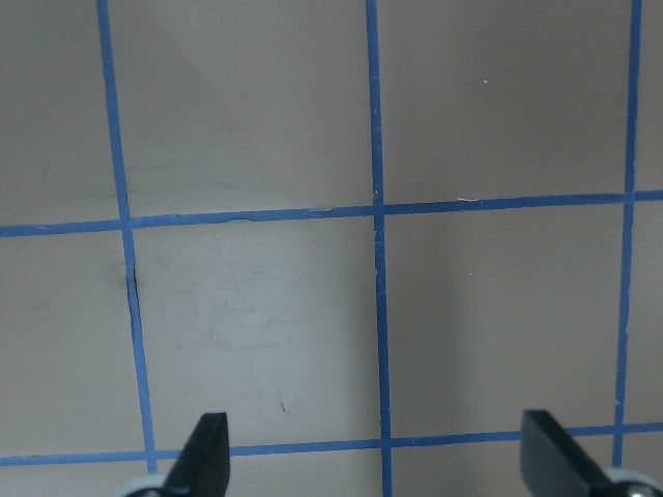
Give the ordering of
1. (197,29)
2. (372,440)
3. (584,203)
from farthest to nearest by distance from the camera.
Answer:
1. (372,440)
2. (584,203)
3. (197,29)

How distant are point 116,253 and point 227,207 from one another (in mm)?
116

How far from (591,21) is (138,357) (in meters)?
0.535

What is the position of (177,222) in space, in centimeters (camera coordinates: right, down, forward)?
(-15.1, -2.4, 45.6)

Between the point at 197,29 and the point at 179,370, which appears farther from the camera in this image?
the point at 179,370

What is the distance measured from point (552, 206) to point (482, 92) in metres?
0.128

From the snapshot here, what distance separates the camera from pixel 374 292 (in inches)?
18.48

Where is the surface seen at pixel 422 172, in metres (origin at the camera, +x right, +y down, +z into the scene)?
(0.082, -0.071, 0.454)

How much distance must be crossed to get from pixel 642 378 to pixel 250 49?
0.504 meters

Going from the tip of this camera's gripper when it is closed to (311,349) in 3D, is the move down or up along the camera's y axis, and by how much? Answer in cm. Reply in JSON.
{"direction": "down", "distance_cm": 4.3}

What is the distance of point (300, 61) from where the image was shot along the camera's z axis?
43.8 cm

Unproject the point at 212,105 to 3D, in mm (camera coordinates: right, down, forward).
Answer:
(-114, -132, 442)

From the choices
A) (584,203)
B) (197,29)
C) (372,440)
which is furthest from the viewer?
(372,440)

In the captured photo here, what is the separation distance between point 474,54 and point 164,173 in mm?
308

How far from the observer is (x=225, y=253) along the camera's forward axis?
46.1 cm

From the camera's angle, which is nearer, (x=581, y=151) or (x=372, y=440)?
(x=581, y=151)

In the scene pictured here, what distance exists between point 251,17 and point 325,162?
0.145 m

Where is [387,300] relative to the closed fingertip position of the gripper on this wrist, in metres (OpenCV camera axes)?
(0.039, -0.006, 0.310)

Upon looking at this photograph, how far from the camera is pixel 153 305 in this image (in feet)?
1.533

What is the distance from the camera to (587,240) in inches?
18.34

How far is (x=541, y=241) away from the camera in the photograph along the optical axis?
0.465 meters

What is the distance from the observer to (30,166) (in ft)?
1.465

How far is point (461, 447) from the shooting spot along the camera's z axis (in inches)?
19.46

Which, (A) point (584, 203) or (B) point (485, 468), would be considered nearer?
(A) point (584, 203)

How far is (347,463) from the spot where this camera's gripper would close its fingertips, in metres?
0.372

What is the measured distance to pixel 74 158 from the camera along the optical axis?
0.446m

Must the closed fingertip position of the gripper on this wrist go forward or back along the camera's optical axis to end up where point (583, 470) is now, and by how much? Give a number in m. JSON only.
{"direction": "back", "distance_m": 0.049}
